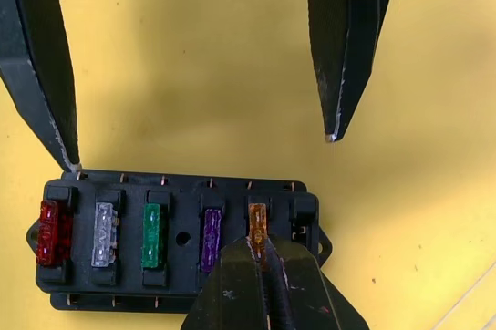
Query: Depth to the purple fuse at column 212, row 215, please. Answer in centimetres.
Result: About 12.1 centimetres from the camera.
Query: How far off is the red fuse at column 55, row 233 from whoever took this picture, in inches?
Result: The camera is 4.4 inches from the red fuse at column 55, row 233.
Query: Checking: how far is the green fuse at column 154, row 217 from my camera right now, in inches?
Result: The depth is 4.6 inches.
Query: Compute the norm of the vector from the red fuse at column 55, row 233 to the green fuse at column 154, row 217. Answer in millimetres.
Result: Estimated: 31 millimetres.
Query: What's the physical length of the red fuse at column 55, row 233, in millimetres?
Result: That's around 20 millimetres.
